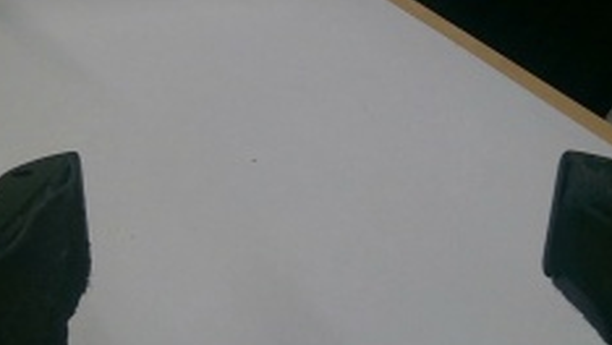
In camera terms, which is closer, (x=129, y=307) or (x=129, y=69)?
(x=129, y=307)

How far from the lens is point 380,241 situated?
0.259 m

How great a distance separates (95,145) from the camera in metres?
0.243

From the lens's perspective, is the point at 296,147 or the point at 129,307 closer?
the point at 129,307

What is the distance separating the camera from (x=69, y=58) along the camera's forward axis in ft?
0.933

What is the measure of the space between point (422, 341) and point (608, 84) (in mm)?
1957

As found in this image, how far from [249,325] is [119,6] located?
233 mm

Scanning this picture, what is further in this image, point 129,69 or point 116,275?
point 129,69

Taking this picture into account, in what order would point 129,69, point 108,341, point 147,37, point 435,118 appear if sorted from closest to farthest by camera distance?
point 108,341, point 129,69, point 147,37, point 435,118

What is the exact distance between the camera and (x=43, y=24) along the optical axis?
0.300 m

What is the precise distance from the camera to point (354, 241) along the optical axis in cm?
25.3

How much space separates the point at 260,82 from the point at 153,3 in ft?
0.323

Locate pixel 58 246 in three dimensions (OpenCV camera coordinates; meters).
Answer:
(-0.036, 0.011, 0.082)

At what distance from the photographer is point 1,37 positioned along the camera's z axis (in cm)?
27.9

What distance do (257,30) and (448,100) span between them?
0.139m

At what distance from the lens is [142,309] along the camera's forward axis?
0.191 meters

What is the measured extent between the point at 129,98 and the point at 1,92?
0.191ft

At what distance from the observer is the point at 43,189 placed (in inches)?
3.14

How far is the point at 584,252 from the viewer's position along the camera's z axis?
0.090m

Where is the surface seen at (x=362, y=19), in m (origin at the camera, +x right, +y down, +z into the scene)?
(0.045, -0.124, 0.459)

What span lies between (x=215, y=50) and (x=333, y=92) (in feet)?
0.251

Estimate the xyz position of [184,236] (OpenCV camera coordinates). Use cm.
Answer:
(-4.8, 2.5, 22.1)

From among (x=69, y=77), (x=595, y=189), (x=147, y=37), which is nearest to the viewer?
(x=595, y=189)
